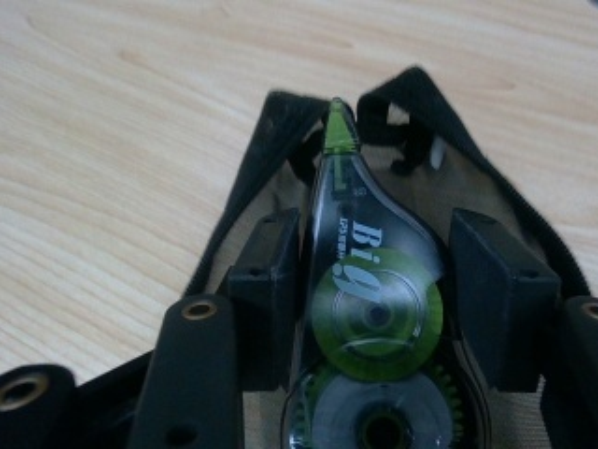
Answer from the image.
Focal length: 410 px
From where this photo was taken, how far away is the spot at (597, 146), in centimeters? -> about 19 centimeters
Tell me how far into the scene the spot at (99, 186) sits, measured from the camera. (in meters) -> about 0.23 meters
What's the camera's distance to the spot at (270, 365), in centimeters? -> about 7 centimeters
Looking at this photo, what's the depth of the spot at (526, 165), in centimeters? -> about 19 centimeters
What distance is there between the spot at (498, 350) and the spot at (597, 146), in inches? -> about 7 inches
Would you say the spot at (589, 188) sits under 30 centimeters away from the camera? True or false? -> true
